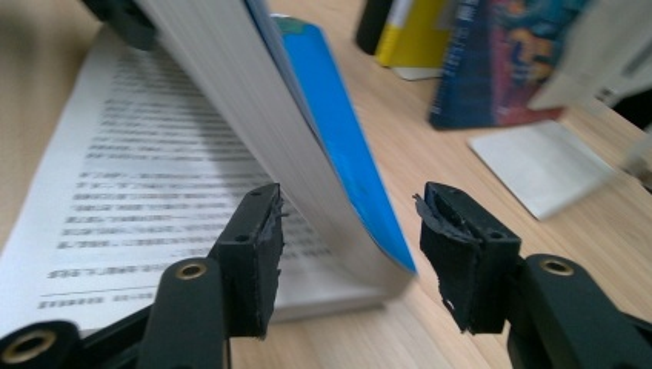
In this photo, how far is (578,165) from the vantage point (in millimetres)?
295

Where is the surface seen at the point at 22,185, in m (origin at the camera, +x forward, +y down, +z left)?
(0.171, 0.000, 0.157)

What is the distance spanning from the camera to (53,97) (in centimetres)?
21.3

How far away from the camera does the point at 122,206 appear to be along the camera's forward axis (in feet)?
0.55

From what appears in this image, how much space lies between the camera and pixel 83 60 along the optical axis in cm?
24.1

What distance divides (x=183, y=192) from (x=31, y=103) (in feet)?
0.40

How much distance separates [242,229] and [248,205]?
1.4 centimetres

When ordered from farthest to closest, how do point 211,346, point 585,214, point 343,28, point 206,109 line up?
1. point 343,28
2. point 585,214
3. point 206,109
4. point 211,346

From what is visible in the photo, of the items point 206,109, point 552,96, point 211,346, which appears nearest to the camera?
point 211,346

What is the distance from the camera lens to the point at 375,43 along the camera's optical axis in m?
0.33

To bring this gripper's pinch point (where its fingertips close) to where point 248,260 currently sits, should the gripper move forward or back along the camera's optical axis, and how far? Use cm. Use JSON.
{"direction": "back", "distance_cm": 4.3}

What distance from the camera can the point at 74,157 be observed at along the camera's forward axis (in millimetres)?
179

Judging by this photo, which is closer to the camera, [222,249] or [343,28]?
[222,249]

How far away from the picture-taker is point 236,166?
0.20m

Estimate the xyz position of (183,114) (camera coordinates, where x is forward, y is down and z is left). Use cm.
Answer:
(22.0, -4.6, 9.3)

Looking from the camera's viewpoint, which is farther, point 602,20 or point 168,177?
point 602,20

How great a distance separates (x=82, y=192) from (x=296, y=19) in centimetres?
21.2

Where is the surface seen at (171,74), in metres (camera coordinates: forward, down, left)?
(0.244, -0.081, 0.113)

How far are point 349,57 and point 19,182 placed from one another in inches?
10.62

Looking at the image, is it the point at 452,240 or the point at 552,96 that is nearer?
the point at 452,240

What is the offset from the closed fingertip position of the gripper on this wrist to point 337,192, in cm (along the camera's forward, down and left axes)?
(2.1, -0.3, 0.4)

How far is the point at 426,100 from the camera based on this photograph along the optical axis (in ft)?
1.01

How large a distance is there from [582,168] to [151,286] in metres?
0.34

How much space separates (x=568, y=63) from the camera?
293mm

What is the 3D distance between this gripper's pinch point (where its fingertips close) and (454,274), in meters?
0.04

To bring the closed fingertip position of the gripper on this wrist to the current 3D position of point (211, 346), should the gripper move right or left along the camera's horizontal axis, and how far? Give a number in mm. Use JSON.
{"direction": "left", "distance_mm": 26}

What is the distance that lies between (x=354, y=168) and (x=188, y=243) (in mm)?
94
